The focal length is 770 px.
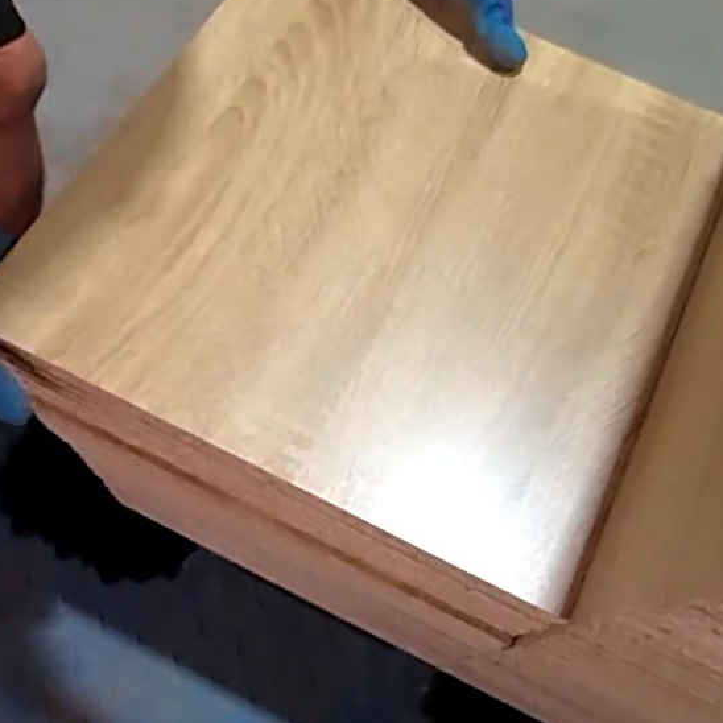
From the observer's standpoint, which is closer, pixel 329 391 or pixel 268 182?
pixel 329 391

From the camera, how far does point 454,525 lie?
0.401 meters

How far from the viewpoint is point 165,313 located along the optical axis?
1.467ft

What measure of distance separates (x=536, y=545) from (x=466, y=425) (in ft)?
0.247

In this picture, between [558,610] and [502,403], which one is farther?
[502,403]

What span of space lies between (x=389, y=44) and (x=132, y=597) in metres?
0.586

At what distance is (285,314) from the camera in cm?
44.9

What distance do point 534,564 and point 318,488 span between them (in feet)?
0.395

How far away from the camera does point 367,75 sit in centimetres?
53.1

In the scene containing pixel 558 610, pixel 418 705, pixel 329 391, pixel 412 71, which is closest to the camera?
pixel 558 610

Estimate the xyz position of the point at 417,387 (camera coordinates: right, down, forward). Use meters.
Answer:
(0.032, 0.015, 0.433)

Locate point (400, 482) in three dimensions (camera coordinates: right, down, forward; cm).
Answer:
(2.1, 6.5, 40.9)

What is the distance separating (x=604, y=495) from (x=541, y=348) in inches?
3.69

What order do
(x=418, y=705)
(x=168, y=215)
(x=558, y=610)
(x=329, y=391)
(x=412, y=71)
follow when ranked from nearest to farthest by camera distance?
(x=558, y=610) → (x=329, y=391) → (x=168, y=215) → (x=412, y=71) → (x=418, y=705)

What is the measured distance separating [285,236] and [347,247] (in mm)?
38

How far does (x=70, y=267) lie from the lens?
452 mm

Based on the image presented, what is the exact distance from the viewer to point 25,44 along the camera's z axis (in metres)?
0.657

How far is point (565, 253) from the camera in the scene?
47.9 cm

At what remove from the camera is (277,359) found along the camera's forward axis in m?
0.436

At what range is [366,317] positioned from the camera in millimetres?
450

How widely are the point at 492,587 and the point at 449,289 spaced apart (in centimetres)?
17.7

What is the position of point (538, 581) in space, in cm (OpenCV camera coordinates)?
(9.3, 11.5, 39.3)

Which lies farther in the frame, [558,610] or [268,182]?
[268,182]
